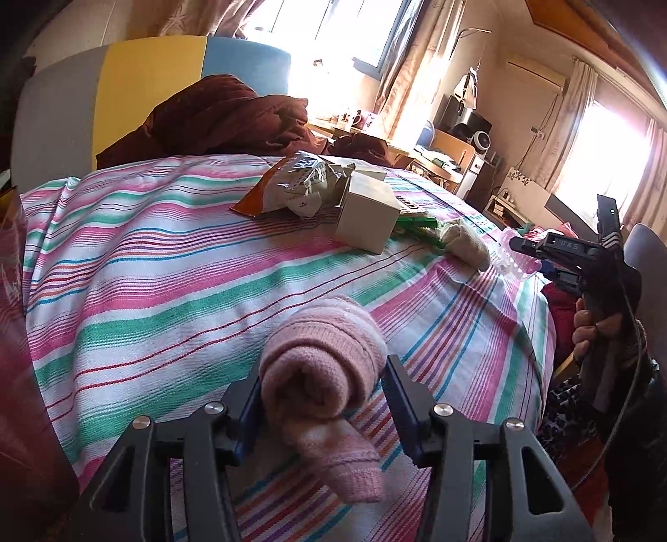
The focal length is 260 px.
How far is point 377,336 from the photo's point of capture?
0.11m

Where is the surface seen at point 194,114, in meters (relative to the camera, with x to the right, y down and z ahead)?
(-0.223, -0.294, 0.307)

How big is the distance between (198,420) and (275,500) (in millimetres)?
46

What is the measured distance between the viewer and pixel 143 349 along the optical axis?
10.1 cm

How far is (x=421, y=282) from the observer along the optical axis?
0.23 meters

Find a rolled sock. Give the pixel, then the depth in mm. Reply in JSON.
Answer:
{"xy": [325, 367], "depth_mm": 86}

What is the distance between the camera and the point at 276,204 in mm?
219

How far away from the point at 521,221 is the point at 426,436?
2.84m

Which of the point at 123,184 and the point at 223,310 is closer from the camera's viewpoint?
the point at 223,310

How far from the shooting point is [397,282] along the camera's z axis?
215 millimetres

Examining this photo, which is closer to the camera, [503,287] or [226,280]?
[226,280]

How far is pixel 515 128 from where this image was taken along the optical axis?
1804 mm

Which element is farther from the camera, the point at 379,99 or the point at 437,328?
the point at 379,99

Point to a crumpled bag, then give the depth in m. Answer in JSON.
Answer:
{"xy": [292, 184], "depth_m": 0.216}

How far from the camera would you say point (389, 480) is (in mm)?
90

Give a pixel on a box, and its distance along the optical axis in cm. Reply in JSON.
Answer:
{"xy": [367, 217], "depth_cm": 22.3}

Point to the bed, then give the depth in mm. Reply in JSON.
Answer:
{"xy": [166, 266], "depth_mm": 148}

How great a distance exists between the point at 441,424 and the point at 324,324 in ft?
0.19

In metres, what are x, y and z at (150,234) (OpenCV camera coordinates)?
(-0.132, -0.042, 0.154)

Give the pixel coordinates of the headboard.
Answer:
(146,83)

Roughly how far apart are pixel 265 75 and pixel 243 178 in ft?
2.64

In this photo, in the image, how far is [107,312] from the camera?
99 millimetres
